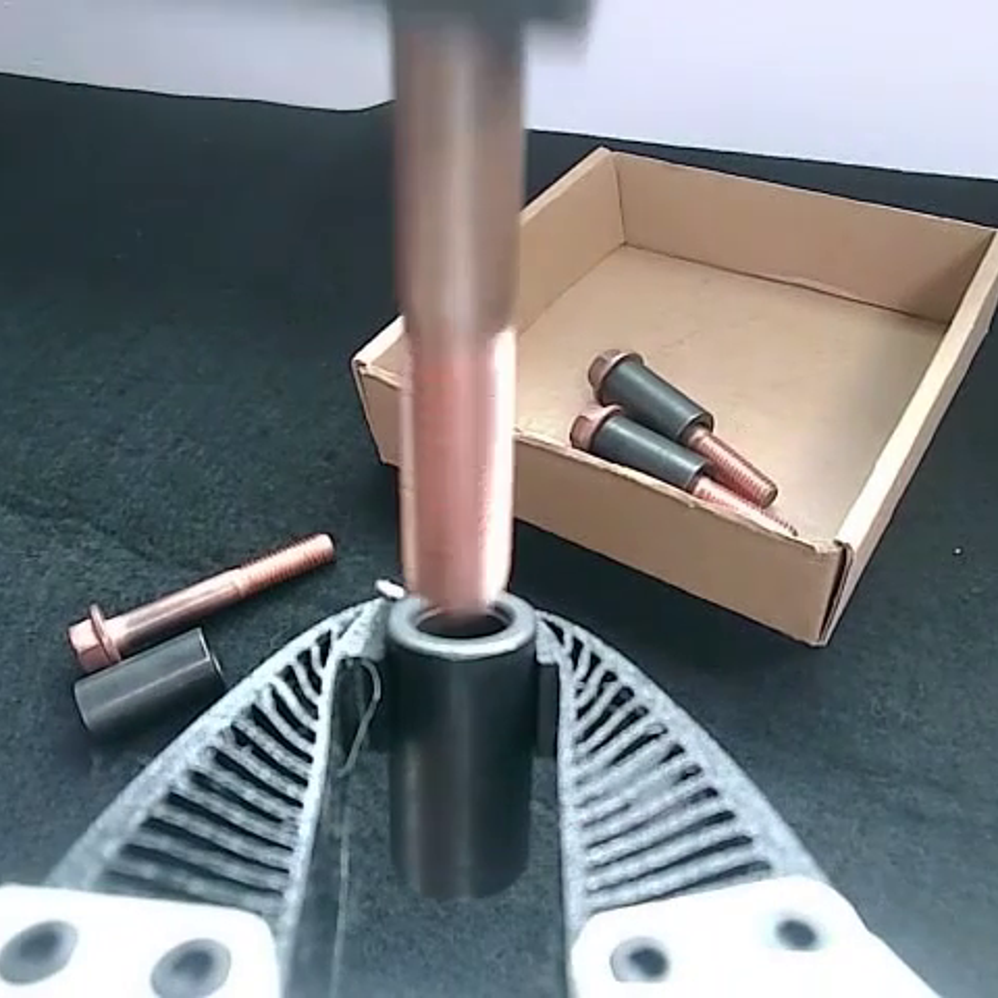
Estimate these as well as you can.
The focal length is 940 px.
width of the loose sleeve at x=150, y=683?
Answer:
0.7 inches
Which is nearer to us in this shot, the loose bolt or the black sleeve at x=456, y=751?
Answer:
the black sleeve
